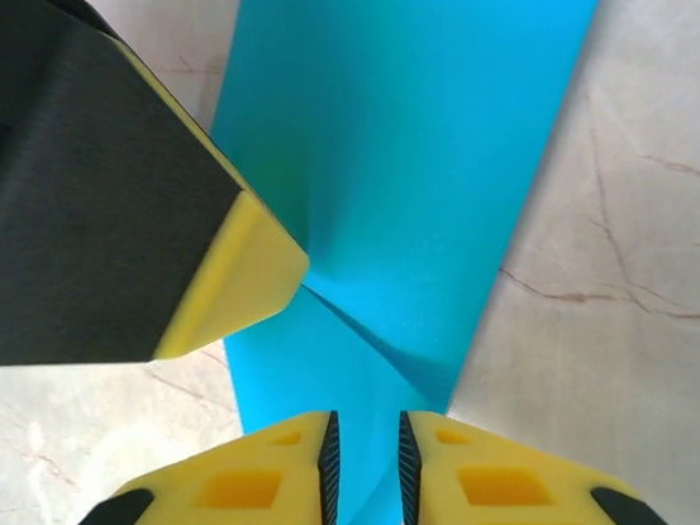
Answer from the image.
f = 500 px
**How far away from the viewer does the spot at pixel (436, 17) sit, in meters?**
0.112 m

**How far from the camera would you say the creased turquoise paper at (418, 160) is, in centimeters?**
11.6 cm

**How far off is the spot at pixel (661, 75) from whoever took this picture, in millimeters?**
92 mm

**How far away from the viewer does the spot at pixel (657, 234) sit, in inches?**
3.7 in

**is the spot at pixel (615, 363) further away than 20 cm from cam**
No

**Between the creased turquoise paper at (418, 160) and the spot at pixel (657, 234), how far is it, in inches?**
2.1 in

